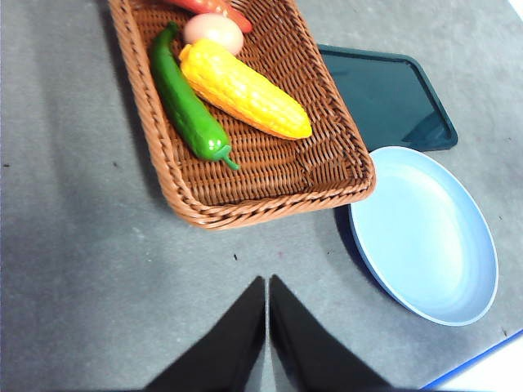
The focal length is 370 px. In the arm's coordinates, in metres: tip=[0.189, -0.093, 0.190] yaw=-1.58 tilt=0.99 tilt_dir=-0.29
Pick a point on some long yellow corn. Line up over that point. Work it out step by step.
Long yellow corn: pixel (244, 89)
Spot straight below the gripper: (172, 366)
Error right in the image ≈ 0.020 m
Error up in the image ≈ 0.216 m
Image right, in the arm's axes = (cos(yaw), sin(yaw)) = (cos(-1.58), sin(-1.58)) = (-0.009, -1.000)
Image up, in the arm's axes = (-sin(yaw), cos(yaw)) = (1.000, -0.009)
Move = error right × image right + error up × image up = 0.020 × (-0.009, -1.000) + 0.216 × (1.000, -0.009) = (0.216, -0.022) m
Goal = tip + move = (0.189, -0.093) + (0.216, -0.022) = (0.405, -0.115) m
Length of the move = √(0.216² + (-0.022)²) = 0.217 m
Lined up before the move (within 0.02 m)? 0.217 ≥ 0.02, so no
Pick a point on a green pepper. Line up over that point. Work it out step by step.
Green pepper: pixel (190, 106)
Spot straight below the gripper: (172, 366)
Error right in the image ≈ -0.023 m, after correcting for the viewing angle (in raw pixels, the point is right of the landing spot)
Error up in the image ≈ 0.189 m
Image right, in the arm's axes = (cos(yaw), sin(yaw)) = (cos(-1.58), sin(-1.58)) = (-0.009, -1.000)
Image up, in the arm's axes = (-sin(yaw), cos(yaw)) = (1.000, -0.009)
Move = error right × image right + error up × image up = -0.023 × (-0.009, -1.000) + 0.189 × (1.000, -0.009) = (0.189, 0.021) m
Goal = tip + move = (0.189, -0.093) + (0.189, 0.021) = (0.378, -0.072) m
Length of the move = √(0.189² + 0.021²) = 0.190 m
Lined up before the move (within 0.02 m)? 0.190 ≥ 0.02, so no
